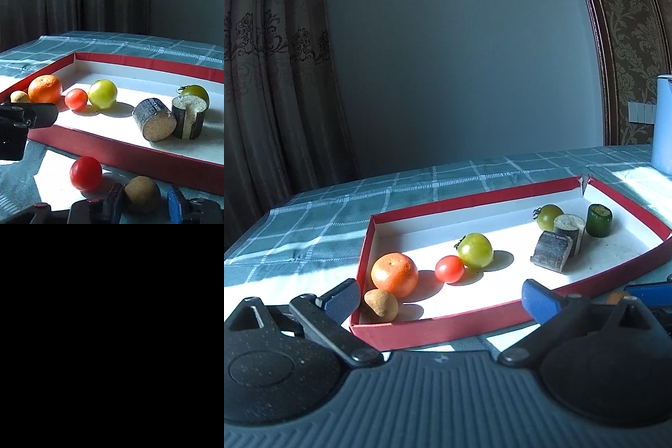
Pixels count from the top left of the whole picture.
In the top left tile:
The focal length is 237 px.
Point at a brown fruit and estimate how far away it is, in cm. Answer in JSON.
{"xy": [142, 194], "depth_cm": 13.7}
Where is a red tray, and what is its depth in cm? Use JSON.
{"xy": [211, 165], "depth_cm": 15.6}
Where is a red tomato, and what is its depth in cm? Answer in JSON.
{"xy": [85, 174], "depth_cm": 16.8}
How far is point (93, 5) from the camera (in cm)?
95.4
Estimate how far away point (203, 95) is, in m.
0.252
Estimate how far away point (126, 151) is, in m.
0.176
